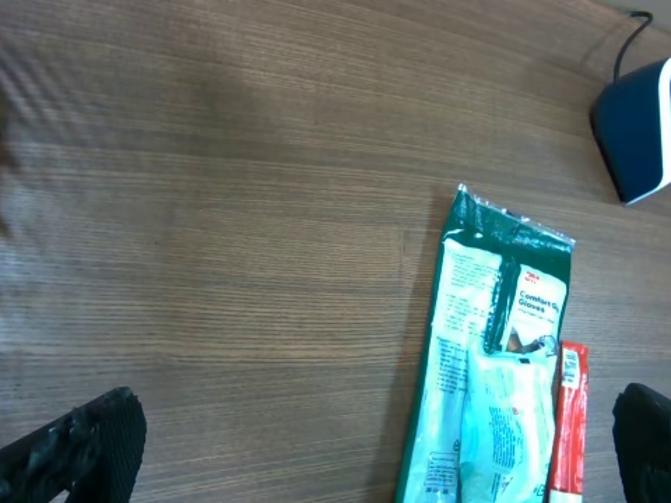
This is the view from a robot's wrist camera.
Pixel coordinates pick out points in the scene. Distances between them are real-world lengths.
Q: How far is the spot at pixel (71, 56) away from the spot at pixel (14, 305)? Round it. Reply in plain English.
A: Roughly 15 cm in a straight line.
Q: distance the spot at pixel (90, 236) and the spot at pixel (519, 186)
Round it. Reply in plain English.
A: Estimated: 33 cm.
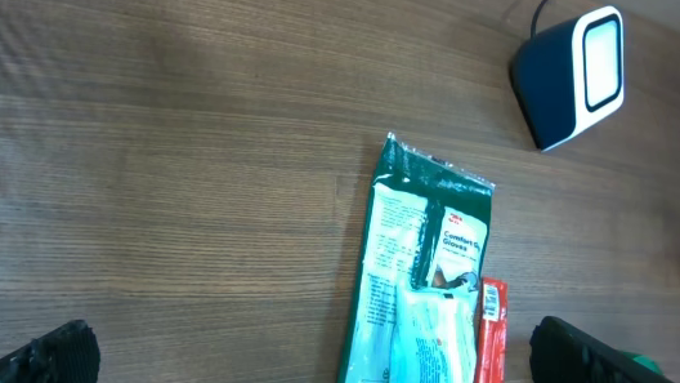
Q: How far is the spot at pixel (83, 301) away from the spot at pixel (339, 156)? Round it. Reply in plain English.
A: Roughly 22 cm in a straight line.
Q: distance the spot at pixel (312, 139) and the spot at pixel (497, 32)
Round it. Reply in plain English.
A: Estimated: 27 cm.
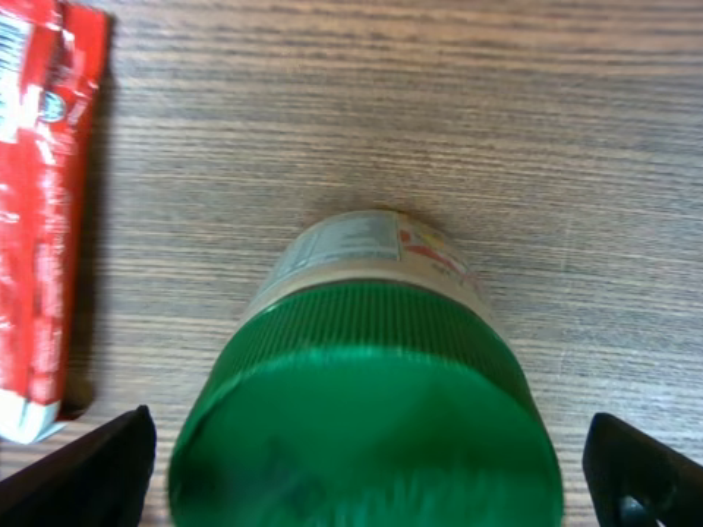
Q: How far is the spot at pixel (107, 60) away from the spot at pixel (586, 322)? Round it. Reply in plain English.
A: Roughly 17 cm in a straight line.
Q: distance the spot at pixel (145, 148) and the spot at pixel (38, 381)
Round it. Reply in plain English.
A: Estimated: 8 cm.
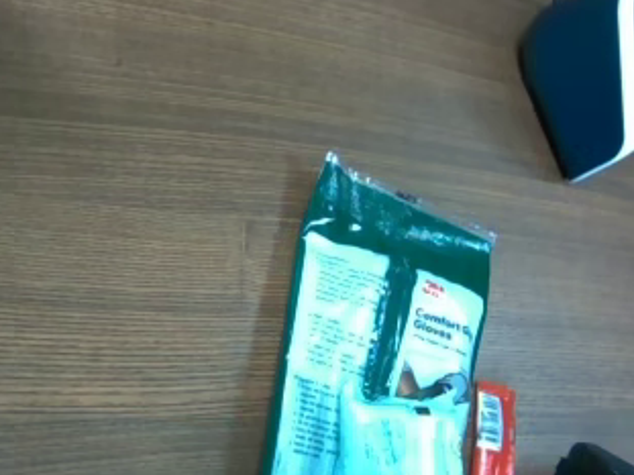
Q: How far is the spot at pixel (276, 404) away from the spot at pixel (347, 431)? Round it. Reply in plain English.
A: Roughly 4 cm in a straight line.
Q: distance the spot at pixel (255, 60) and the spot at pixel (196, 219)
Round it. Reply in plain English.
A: Estimated: 10 cm.
